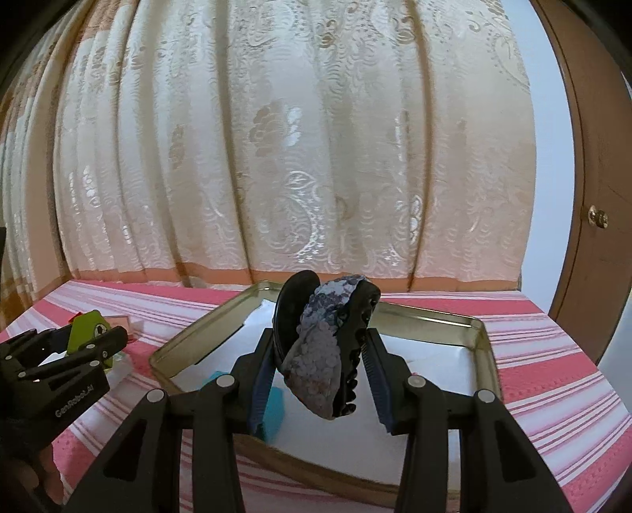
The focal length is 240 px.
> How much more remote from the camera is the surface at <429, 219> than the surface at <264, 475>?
20.5 centimetres
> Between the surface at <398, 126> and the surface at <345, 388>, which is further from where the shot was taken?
the surface at <398, 126>
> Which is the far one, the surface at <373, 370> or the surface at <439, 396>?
the surface at <373, 370>
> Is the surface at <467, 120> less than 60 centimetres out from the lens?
yep
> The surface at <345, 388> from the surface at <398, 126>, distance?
33.1 centimetres
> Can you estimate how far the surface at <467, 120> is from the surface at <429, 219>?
17.4 centimetres
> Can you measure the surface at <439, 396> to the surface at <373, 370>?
3.2 centimetres
